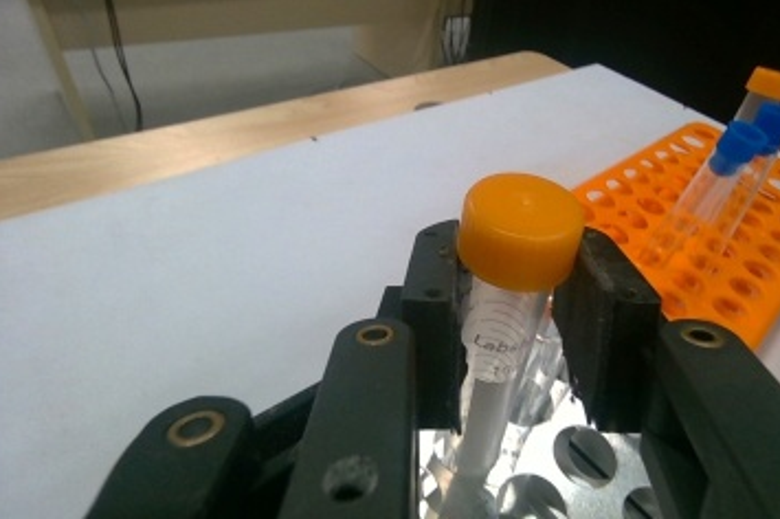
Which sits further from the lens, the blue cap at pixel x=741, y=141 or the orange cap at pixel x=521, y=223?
the blue cap
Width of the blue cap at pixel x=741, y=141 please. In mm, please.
Somewhere near 15 mm.
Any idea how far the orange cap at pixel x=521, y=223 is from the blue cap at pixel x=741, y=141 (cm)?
That's roughly 15.2 cm.
